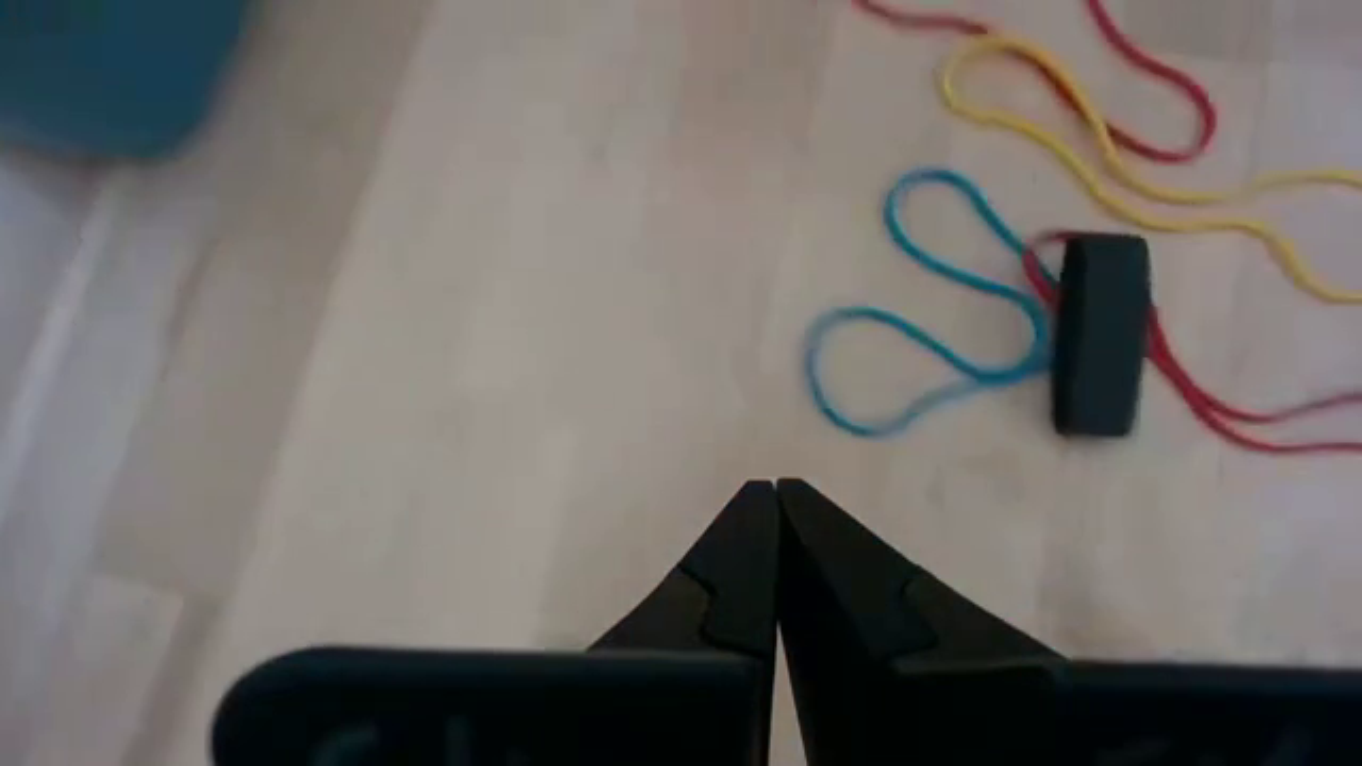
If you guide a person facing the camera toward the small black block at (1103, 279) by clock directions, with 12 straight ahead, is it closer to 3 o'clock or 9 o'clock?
9 o'clock
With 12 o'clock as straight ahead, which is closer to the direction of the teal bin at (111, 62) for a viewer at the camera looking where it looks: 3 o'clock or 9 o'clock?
9 o'clock
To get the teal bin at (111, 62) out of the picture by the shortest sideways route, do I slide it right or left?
left
